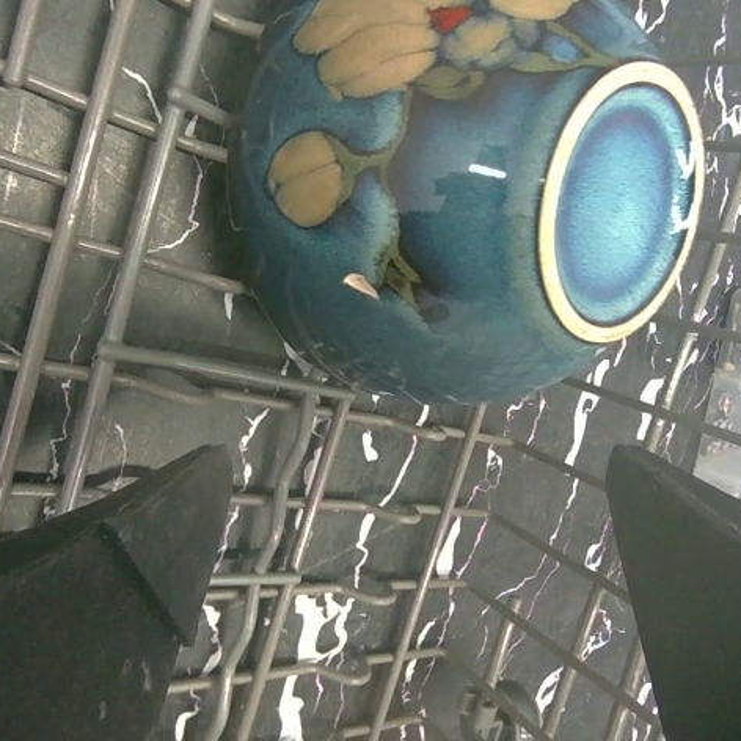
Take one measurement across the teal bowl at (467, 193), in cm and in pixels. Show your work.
Real size ≈ 11.0 cm
Opposite edges: (231, 196), (700, 196)
Apparent size = 700 − 231 = 469 px
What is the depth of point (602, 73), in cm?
13.3
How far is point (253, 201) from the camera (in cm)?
15.1
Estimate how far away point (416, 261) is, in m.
0.138
